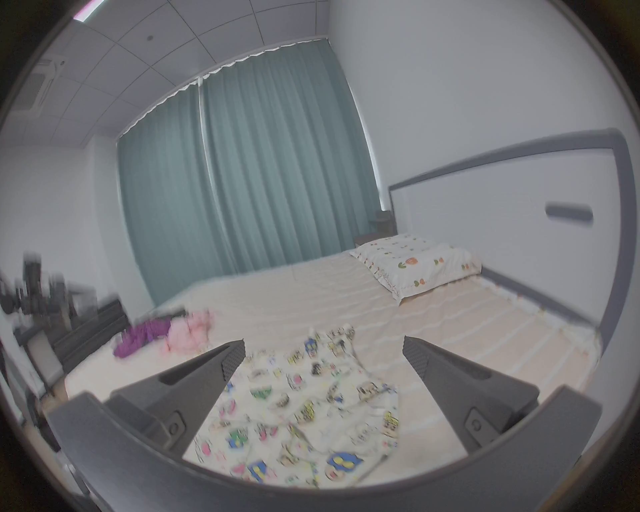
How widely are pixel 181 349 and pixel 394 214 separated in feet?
5.30

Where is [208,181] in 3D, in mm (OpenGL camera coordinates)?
(-1189, 803, -1549)

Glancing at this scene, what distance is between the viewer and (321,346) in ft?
1.42

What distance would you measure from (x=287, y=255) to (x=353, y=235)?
725 millimetres

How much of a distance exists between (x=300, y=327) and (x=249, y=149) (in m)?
1.74

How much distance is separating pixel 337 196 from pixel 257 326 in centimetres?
142.1

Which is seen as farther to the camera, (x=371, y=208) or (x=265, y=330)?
(x=371, y=208)

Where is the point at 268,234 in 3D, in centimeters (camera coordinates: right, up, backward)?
(-52.9, 22.3, -171.7)

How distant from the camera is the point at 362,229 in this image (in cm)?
177.2

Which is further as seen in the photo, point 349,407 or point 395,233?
point 395,233

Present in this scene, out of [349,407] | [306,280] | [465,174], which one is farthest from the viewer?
[306,280]

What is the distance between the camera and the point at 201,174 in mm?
1536

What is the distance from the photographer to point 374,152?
151.1cm

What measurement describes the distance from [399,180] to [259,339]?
1.37 metres

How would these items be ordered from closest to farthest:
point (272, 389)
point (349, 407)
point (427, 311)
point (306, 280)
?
1. point (349, 407)
2. point (272, 389)
3. point (427, 311)
4. point (306, 280)

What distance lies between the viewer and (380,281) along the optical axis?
0.72 meters

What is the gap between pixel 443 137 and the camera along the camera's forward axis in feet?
2.06

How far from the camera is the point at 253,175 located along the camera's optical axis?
5.142ft

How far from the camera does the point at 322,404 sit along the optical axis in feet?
0.89

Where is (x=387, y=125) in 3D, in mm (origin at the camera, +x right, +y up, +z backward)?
(524, 1022, -1089)

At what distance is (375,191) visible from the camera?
1.68 metres

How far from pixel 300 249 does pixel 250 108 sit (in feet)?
5.30
